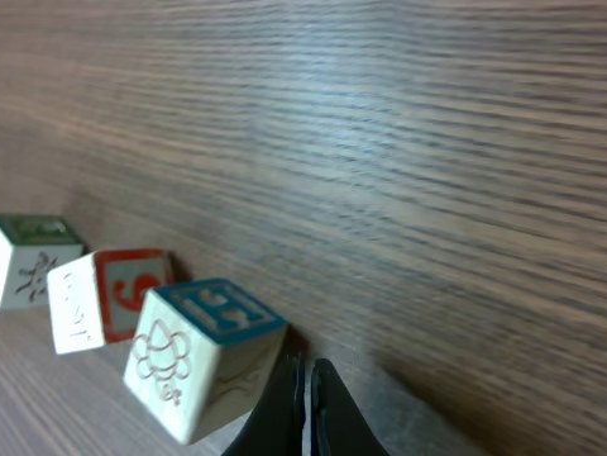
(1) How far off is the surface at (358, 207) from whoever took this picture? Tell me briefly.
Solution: Somewhere near 109 mm.
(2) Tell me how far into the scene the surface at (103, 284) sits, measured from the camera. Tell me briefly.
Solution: It's about 128 mm away.
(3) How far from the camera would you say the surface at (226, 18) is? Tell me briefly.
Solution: I'd estimate 136 mm.
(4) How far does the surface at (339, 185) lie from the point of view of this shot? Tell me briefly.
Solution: Estimated at 112 mm.
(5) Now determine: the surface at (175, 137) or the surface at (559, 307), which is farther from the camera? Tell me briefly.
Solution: The surface at (175, 137) is more distant.
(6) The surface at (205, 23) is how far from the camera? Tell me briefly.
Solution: The depth is 142 mm.
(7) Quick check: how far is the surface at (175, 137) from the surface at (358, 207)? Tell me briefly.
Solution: About 79 mm apart.
